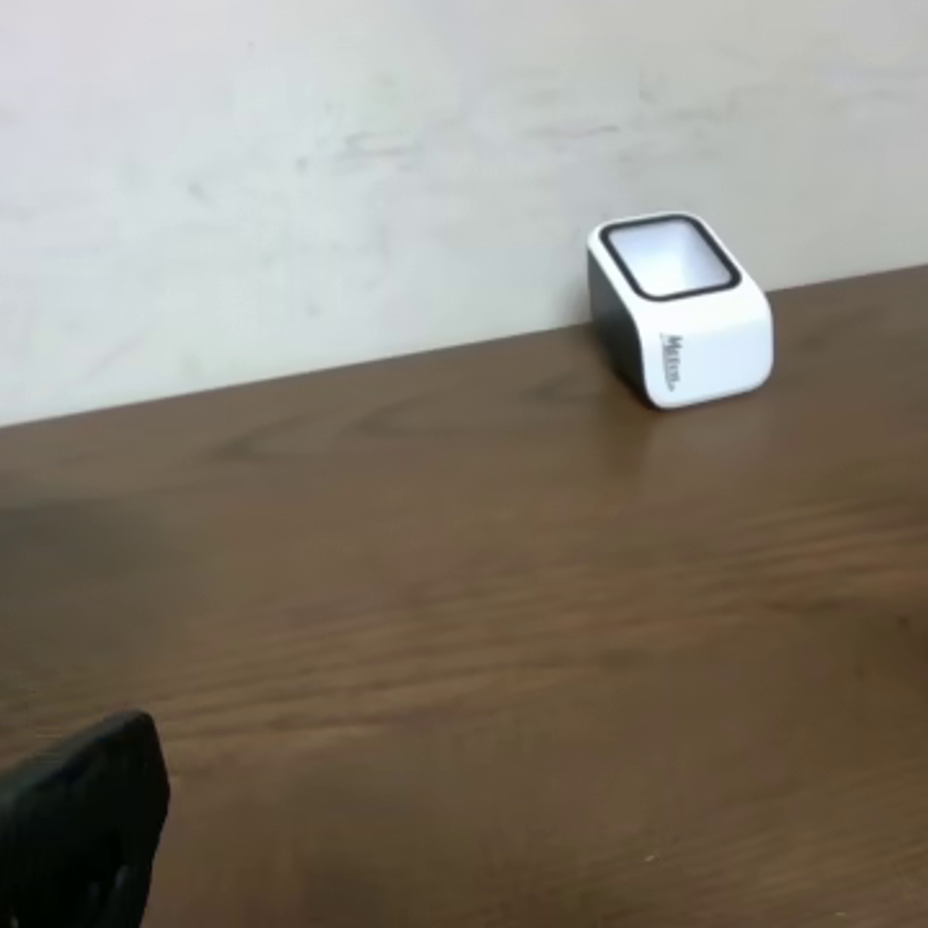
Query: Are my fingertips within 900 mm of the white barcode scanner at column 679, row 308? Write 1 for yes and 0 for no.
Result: 1
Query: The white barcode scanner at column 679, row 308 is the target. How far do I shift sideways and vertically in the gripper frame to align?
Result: right 68 mm, down 62 mm
